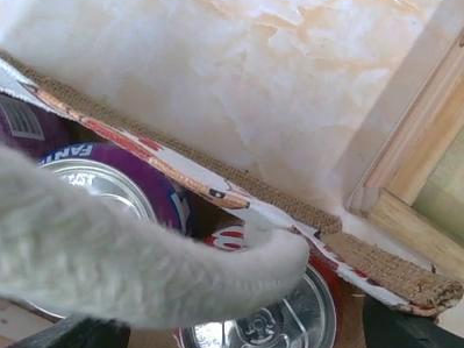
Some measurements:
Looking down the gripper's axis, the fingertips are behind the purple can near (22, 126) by 2.8 inches.
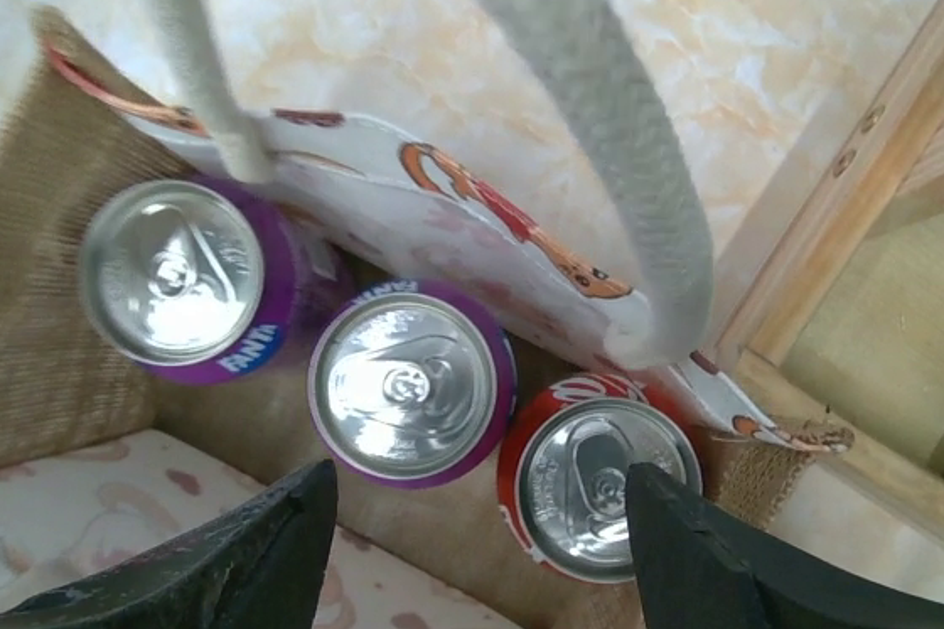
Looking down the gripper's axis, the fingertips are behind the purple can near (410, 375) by 1.6 inches.
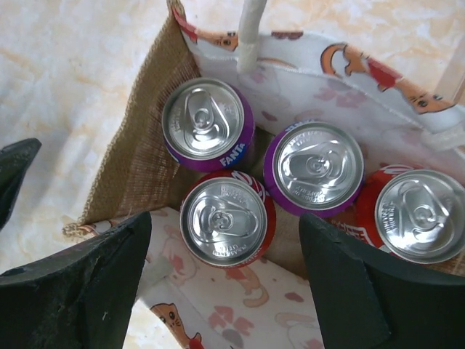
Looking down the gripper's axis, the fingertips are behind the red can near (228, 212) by 0.4 inches.
